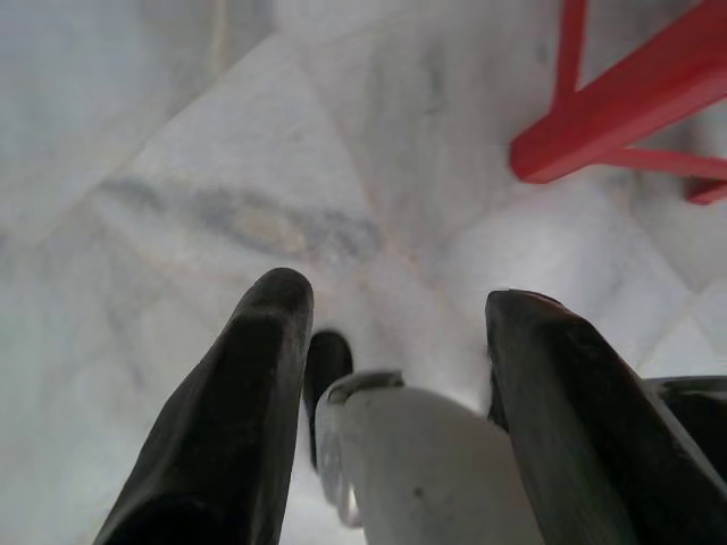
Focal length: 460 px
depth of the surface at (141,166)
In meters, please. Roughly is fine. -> About 0.62 meters from the camera.
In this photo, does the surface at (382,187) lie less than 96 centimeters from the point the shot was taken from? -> yep
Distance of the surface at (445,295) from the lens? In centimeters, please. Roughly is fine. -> 66 centimeters or so.
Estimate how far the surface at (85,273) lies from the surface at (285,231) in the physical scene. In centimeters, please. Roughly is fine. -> My estimate is 27 centimeters.
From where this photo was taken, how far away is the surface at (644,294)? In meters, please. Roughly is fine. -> Roughly 0.70 meters.
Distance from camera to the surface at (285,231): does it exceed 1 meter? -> nope
